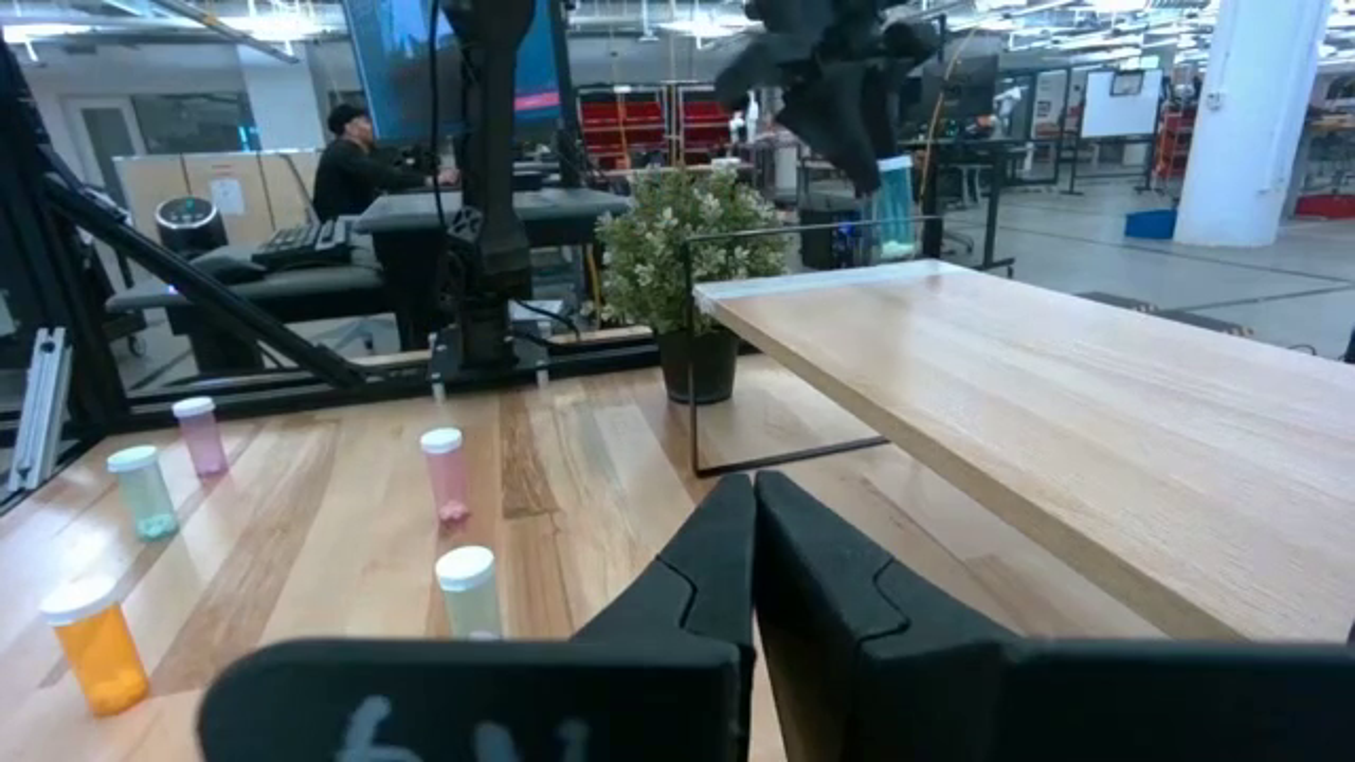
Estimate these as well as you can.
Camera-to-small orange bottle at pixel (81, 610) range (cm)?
31.5
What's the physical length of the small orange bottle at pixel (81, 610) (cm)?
6.4
